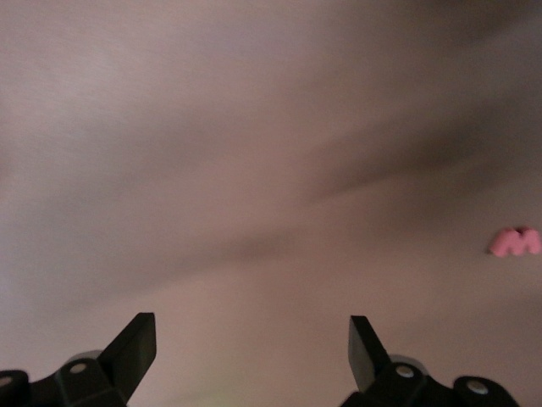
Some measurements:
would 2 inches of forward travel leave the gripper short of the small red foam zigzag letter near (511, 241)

yes

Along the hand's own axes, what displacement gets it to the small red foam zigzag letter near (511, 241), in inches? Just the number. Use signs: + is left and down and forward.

(-8.1, -1.0, 4.2)

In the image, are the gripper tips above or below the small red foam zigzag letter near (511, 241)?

below

